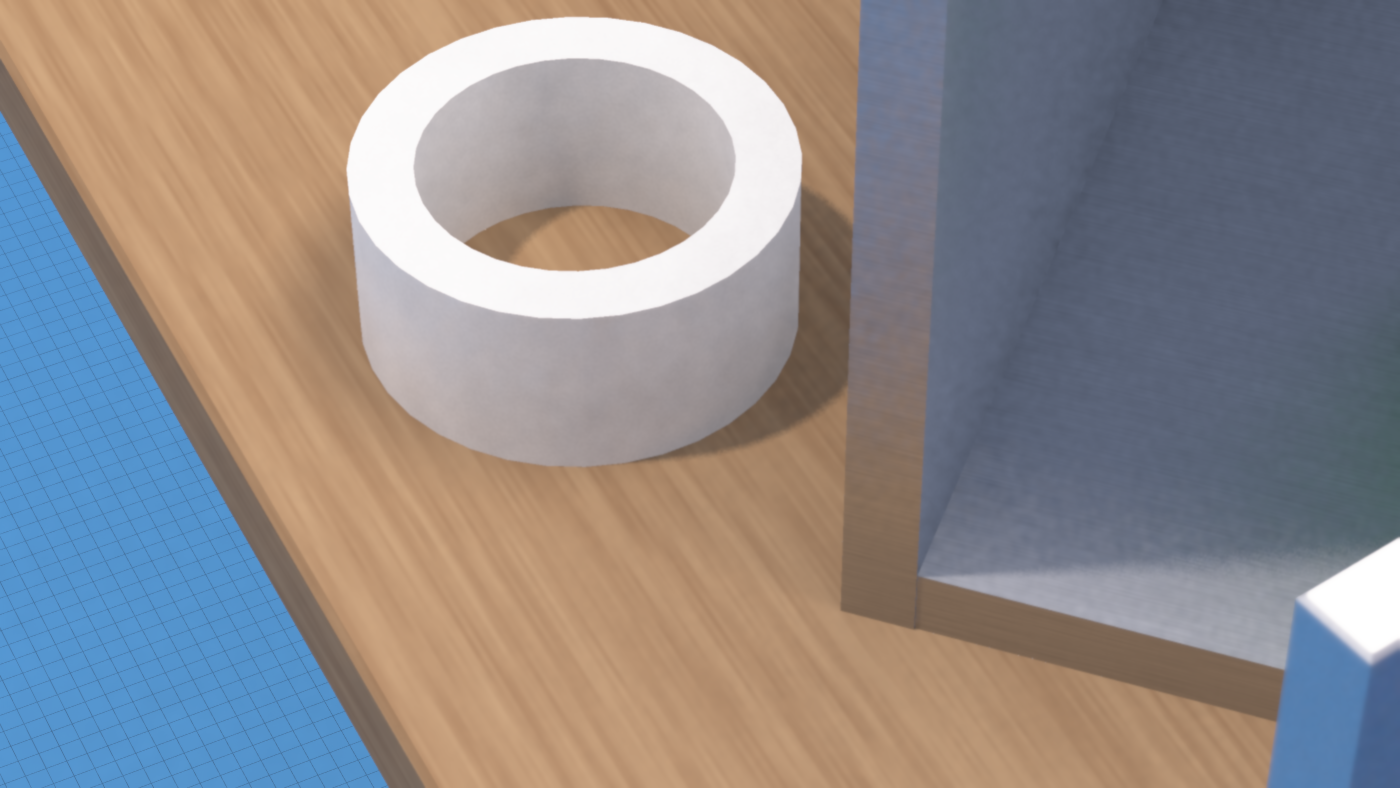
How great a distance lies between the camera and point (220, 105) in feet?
3.306

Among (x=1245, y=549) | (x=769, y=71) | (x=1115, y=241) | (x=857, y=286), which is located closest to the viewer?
(x=857, y=286)

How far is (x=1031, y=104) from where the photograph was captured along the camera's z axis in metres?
0.863

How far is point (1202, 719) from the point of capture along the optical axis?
859 mm

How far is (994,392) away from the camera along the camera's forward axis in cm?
90.6

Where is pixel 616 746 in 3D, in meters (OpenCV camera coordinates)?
(-0.018, 0.077, 0.854)

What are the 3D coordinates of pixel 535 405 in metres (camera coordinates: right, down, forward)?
(-0.038, 0.003, 0.902)

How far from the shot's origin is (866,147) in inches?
30.86

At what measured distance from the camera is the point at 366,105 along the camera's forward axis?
3.305ft

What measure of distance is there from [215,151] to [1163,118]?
0.240m

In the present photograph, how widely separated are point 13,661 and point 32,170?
1.055ft

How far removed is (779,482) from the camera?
911mm

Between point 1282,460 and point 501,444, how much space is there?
181 millimetres

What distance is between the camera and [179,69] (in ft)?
3.339

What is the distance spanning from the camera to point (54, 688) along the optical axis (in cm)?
168.0

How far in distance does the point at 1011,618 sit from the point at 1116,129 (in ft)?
0.531

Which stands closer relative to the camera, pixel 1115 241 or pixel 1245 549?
pixel 1245 549

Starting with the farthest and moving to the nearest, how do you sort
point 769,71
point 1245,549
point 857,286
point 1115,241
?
point 769,71
point 1115,241
point 1245,549
point 857,286

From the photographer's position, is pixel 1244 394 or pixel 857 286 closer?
pixel 857 286

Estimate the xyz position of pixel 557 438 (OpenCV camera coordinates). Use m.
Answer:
(-0.033, 0.010, 0.909)

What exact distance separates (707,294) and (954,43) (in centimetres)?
14.0

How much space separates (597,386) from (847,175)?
0.399 feet
